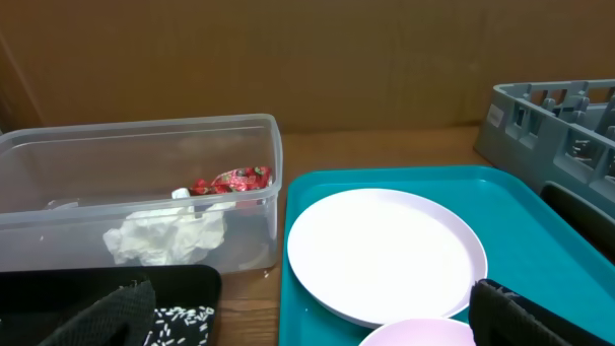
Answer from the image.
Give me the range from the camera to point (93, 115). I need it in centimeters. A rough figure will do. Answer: Looks like 61 centimeters.
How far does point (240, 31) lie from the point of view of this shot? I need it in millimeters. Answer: The depth is 533 millimeters.
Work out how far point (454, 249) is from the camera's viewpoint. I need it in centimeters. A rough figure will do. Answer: I'd estimate 33 centimeters.
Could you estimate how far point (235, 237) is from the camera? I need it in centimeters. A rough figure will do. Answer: Roughly 30 centimeters from the viewpoint.
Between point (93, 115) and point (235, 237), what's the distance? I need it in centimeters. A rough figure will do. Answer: I'd say 48 centimeters.
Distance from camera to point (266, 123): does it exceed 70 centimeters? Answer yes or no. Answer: no
